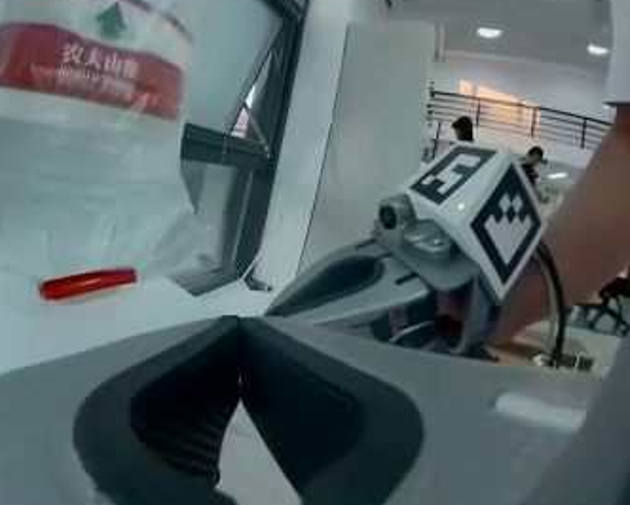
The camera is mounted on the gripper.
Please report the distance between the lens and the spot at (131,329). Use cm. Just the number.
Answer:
27.2
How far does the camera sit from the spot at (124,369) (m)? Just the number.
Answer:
0.063
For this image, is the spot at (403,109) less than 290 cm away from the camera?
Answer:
Yes.
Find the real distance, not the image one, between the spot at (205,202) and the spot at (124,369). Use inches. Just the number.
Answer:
59.9
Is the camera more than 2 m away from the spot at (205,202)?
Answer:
No.
